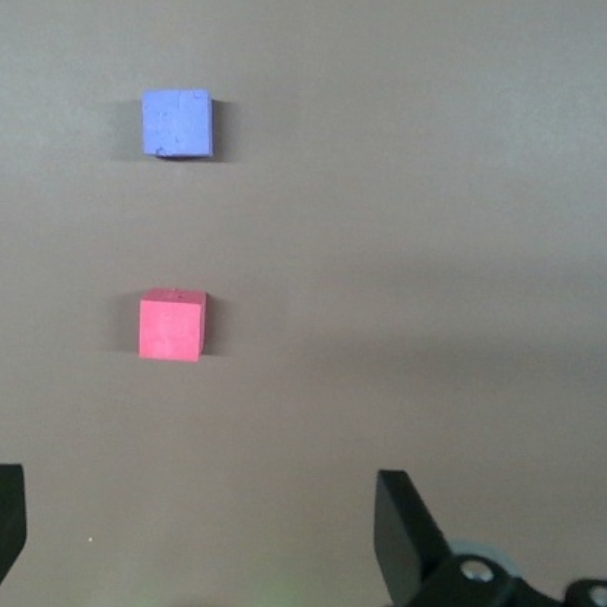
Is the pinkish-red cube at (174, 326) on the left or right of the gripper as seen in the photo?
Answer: left
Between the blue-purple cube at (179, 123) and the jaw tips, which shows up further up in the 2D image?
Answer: the blue-purple cube at (179, 123)
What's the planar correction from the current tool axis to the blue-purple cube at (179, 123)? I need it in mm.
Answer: left 46 millimetres, then up 172 millimetres
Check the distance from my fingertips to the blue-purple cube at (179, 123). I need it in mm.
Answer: 445 millimetres
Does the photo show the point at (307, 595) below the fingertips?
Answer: yes
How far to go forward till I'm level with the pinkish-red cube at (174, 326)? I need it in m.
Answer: 0.424 metres
